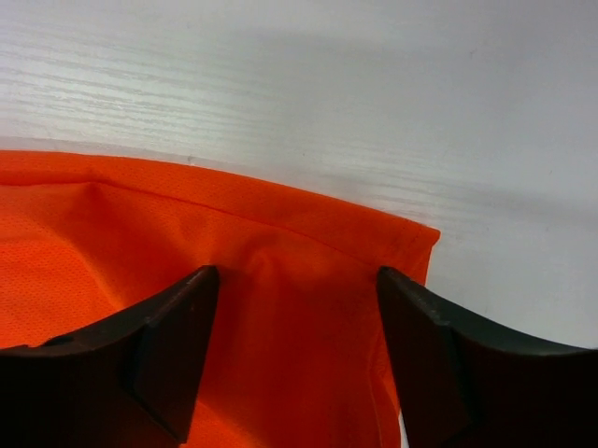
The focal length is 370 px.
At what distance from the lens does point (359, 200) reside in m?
0.150

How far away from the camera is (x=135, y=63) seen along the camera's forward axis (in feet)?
0.453

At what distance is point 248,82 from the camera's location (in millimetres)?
141

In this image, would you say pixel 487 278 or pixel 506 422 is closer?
pixel 506 422

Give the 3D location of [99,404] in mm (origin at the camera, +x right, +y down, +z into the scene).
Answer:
(-34, 32, 64)

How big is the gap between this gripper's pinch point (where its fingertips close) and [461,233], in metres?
0.071

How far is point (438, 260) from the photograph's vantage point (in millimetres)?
155

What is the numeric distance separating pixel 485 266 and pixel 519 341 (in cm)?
9.5

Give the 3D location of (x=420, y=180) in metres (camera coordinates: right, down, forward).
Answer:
(0.051, -0.017, 0.150)

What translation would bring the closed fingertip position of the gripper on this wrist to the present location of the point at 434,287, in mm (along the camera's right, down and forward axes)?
(60, 7, 8)

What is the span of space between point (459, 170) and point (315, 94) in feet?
0.217

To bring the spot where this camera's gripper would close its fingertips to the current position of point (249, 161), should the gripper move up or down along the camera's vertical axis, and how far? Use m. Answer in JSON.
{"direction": "up", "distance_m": 0.045}

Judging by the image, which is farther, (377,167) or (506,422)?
(377,167)

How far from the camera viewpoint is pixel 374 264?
14.6 centimetres

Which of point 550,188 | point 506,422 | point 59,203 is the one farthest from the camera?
point 550,188

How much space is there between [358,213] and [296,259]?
1.18 inches

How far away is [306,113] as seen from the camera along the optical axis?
0.144m

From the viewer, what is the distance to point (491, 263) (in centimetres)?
15.7

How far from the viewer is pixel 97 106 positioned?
0.458 feet

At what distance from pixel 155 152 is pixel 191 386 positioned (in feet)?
0.285

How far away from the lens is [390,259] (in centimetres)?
14.6

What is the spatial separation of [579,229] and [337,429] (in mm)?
133

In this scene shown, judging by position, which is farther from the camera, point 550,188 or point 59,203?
point 550,188

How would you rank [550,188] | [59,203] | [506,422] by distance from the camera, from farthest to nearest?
1. [550,188]
2. [59,203]
3. [506,422]

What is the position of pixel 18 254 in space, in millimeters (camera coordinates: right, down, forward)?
(-104, 12, 136)

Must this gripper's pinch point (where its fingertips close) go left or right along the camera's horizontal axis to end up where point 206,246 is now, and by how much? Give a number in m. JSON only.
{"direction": "left", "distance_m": 0.034}

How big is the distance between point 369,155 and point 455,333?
8.6cm
